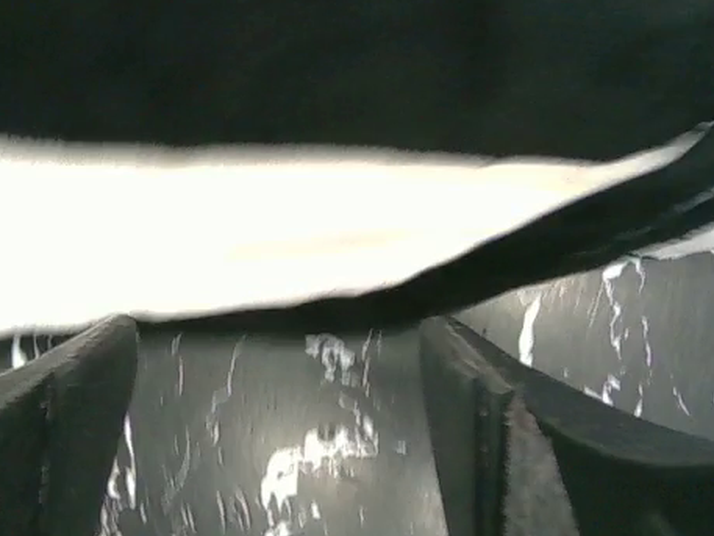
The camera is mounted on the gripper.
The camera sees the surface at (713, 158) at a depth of 27.7 centimeters.
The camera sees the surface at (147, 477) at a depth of 30.9 centimeters.
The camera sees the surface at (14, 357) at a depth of 32.0 centimeters.
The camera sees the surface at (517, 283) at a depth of 28.8 centimeters.
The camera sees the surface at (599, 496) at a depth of 6.6 centimeters.
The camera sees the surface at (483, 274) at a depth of 28.9 centimeters.
